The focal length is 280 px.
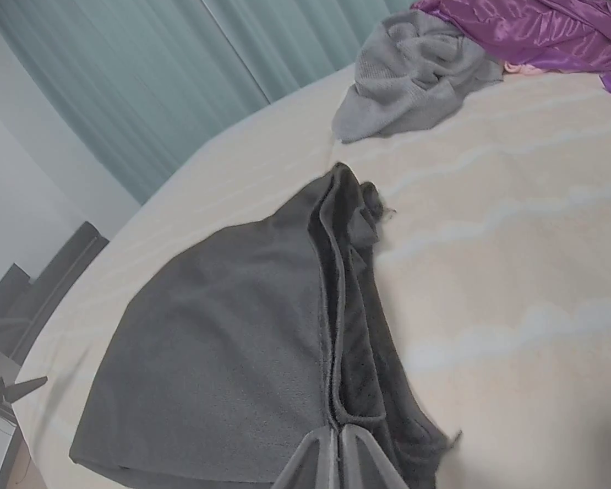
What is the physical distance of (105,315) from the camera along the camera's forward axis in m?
0.406

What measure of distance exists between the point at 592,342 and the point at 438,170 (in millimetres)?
168

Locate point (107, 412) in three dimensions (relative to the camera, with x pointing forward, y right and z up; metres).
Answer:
(0.179, -0.163, -0.128)

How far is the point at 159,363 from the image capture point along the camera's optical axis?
0.615ft

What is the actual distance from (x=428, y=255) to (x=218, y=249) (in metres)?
0.175

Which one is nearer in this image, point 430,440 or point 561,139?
point 430,440

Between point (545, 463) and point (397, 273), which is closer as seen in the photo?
point (545, 463)

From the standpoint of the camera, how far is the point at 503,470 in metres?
0.066

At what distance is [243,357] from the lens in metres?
0.152

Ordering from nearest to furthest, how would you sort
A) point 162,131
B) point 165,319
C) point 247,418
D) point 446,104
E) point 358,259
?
point 247,418, point 358,259, point 165,319, point 446,104, point 162,131

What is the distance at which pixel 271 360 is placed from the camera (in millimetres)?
141

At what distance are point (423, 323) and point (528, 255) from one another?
0.066 metres

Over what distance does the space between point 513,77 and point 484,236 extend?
30.7 cm

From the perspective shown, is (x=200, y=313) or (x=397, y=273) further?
(x=200, y=313)

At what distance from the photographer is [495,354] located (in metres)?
0.098

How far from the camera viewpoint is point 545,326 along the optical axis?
0.093 meters

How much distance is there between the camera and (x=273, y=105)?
1.257 m

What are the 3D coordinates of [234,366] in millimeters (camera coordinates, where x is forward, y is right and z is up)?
(151, -42, -68)

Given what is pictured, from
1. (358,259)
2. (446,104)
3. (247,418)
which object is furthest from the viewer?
(446,104)

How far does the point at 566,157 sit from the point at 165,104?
2107mm

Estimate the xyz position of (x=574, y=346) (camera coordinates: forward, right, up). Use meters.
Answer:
(0.080, 0.108, -0.037)

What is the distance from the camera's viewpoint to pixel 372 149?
30.3cm

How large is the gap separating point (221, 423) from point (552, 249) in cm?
19.4
